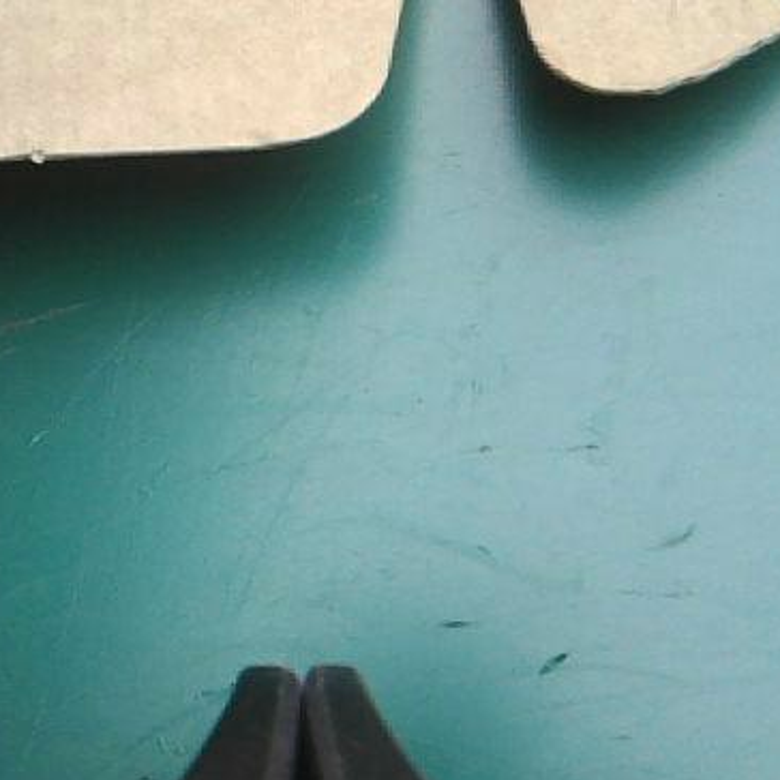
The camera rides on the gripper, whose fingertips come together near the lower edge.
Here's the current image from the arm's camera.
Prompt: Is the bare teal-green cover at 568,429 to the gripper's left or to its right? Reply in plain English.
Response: Measured against the claw, the bare teal-green cover at 568,429 lies right.

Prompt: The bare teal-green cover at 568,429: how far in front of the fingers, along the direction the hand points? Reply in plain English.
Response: Depth-wise, along the approach, the bare teal-green cover at 568,429 lies in front of the fingers by 3.5 in.

